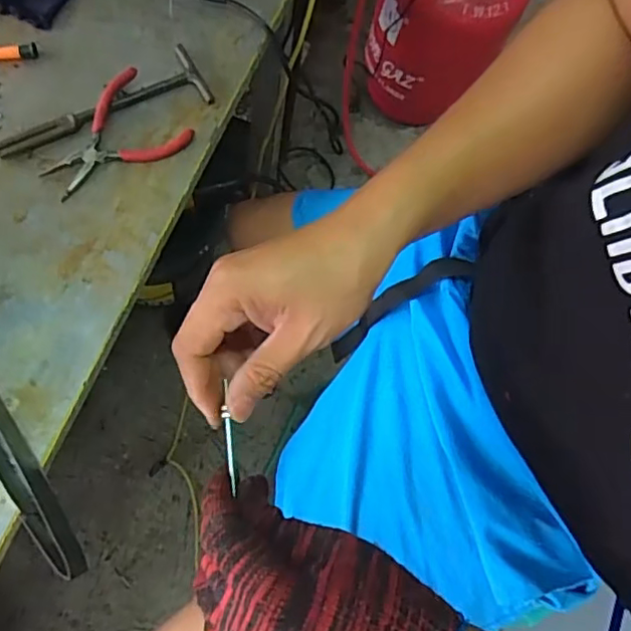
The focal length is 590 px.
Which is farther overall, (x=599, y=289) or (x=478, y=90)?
(x=478, y=90)

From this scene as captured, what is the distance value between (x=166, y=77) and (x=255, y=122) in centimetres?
32.4

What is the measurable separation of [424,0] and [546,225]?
1.033m

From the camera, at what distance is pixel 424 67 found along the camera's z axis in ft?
4.487

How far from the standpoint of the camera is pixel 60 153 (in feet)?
1.915

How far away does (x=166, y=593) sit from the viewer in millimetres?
1164

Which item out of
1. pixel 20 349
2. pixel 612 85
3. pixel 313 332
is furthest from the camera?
pixel 20 349

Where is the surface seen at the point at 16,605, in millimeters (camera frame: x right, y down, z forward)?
(-580, 562, 1105)

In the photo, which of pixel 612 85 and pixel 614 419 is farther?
pixel 612 85

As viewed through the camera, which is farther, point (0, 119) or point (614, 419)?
point (0, 119)

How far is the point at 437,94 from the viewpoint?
143.2 cm

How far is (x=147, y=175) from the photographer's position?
59.4cm

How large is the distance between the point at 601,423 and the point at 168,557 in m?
1.050

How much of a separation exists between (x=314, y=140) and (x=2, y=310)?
1105mm

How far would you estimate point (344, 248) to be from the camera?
1.068 feet

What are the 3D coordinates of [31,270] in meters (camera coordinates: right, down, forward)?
(-0.275, -0.043, 0.551)

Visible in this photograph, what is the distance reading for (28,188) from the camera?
0.574 metres

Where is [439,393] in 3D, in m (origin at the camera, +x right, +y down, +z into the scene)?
(0.098, 0.062, 0.491)

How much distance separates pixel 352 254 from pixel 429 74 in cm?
119.6

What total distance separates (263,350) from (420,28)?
3.823 feet

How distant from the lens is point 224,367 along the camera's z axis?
1.168 feet

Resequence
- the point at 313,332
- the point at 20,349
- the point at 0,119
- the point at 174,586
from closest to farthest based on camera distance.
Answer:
the point at 313,332, the point at 20,349, the point at 0,119, the point at 174,586

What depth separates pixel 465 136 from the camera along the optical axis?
0.359 m
